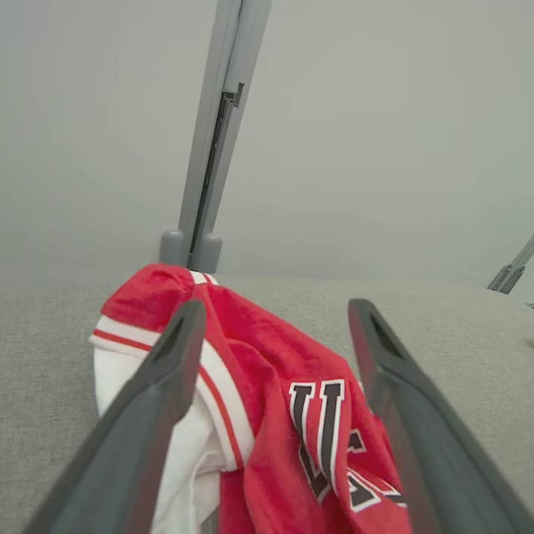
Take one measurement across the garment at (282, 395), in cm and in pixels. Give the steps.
Physical size ≈ 9.7 cm
Endpoints: (183, 458), (342, 358)
Apparent size = √((342 − 183)² + (458 − 358)²) = 188 px
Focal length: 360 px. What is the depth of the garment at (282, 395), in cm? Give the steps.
Distance = focal length × physical size ÷ apparent size = 360 × 9.7 ÷ 188 = 18.6 cm
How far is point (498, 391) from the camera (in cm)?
35.0
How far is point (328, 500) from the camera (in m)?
0.164
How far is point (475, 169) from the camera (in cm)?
84.7
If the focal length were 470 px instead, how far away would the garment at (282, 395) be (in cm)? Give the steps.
Distance = focal length × physical size ÷ apparent size = 470 × 9.7 ÷ 188 = 24.2 cm
